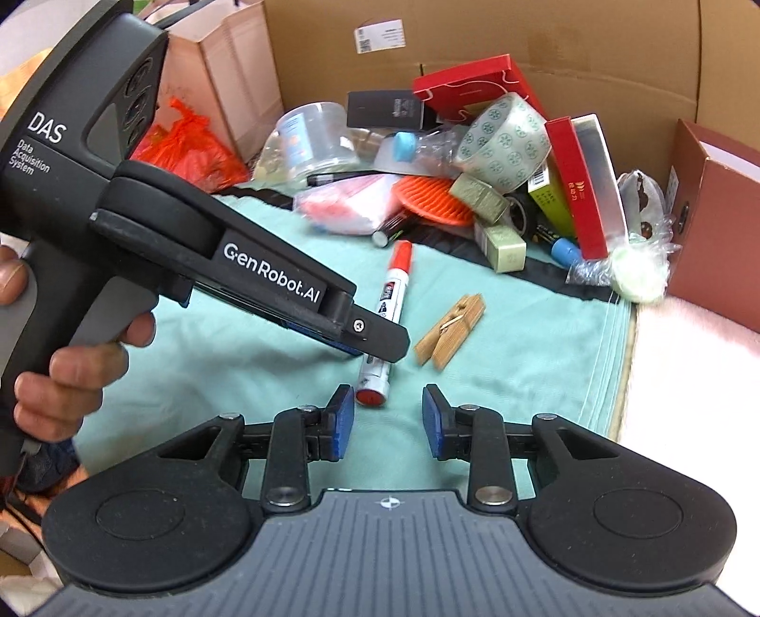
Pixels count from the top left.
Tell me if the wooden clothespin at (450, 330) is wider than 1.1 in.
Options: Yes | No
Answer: No
